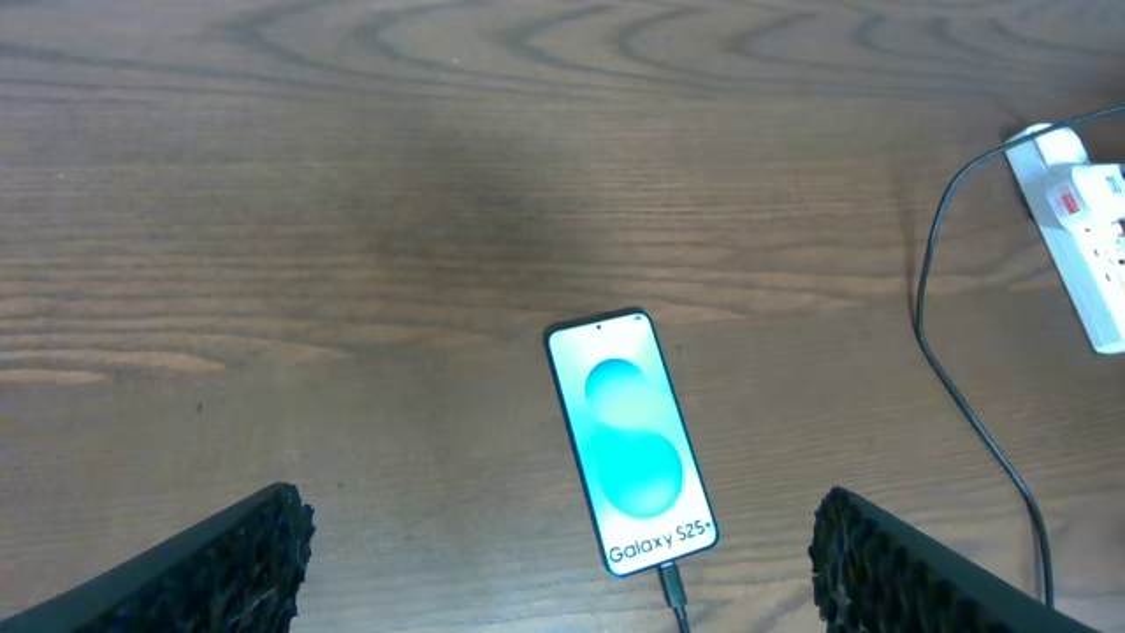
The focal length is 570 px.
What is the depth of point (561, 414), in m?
0.369
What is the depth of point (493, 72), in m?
0.443
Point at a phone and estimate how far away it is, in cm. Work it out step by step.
Location: (635, 456)
Endpoints: (589, 317), (666, 560)
Size in pixels = sqrt((666 - 589)^2 + (560 - 317)^2) = 255 px
Real size ≈ 15.9 cm
Distance from the camera = focal length * real size / size in pixels = 570 * 15.9 / 255 = 35.5 cm
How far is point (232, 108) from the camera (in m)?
0.392
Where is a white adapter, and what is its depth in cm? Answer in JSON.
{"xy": [1073, 187], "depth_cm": 45.6}
